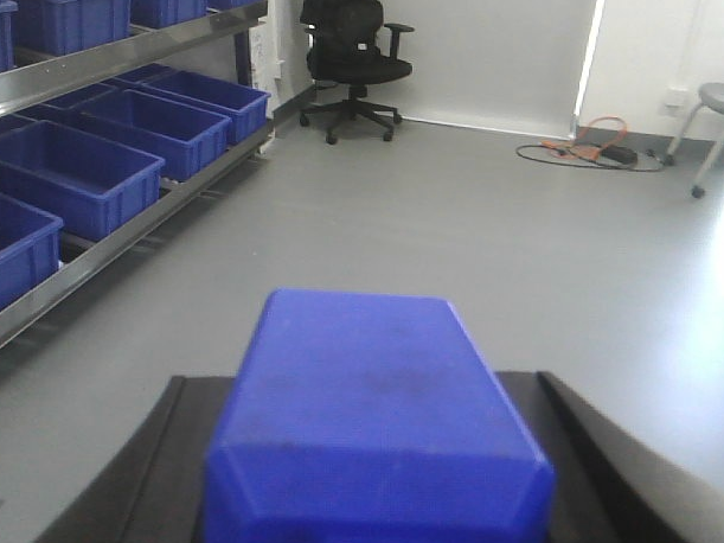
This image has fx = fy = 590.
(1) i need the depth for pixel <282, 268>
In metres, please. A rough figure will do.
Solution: 2.07 m
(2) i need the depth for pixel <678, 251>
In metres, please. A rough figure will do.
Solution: 2.29 m
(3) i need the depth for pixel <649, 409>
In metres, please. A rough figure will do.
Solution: 1.54 m
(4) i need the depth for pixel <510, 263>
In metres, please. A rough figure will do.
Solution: 2.17 m
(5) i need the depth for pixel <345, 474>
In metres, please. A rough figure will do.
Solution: 0.07 m
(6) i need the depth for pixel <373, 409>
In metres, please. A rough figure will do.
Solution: 0.08 m
